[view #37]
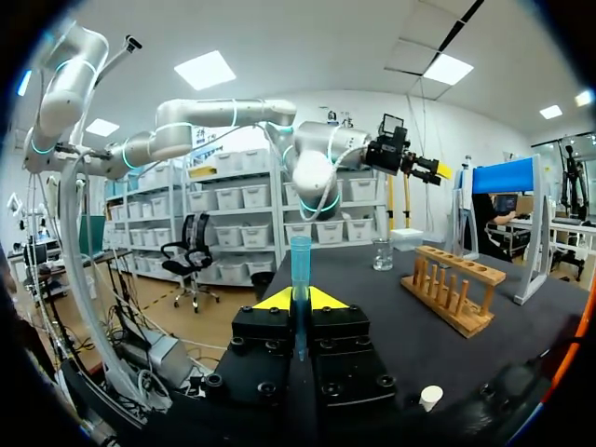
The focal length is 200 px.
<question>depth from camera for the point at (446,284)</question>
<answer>33 centimeters</answer>
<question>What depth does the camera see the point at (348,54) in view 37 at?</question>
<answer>161 centimeters</answer>
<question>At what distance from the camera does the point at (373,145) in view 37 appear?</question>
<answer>39 centimeters</answer>
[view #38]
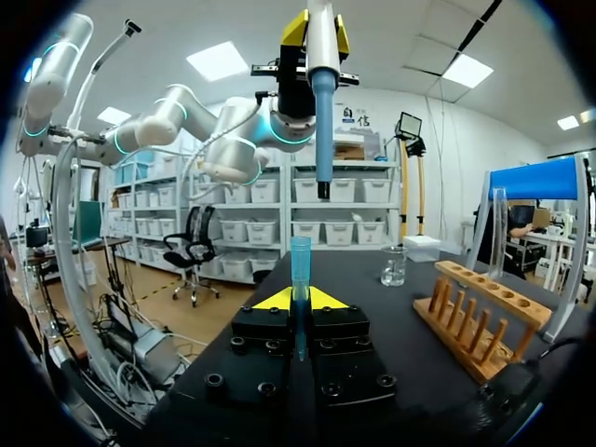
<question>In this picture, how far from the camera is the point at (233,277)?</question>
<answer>204 centimeters</answer>
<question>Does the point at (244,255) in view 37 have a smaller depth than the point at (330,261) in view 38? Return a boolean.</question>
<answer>false</answer>
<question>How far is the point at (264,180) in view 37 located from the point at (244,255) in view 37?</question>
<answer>95 centimeters</answer>
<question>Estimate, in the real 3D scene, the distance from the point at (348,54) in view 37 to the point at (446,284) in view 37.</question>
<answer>238 centimeters</answer>
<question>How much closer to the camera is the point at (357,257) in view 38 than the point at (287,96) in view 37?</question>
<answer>179 centimeters</answer>
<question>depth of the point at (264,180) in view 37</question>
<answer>236 centimeters</answer>
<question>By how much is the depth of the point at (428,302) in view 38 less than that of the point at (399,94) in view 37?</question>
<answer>207 centimeters</answer>
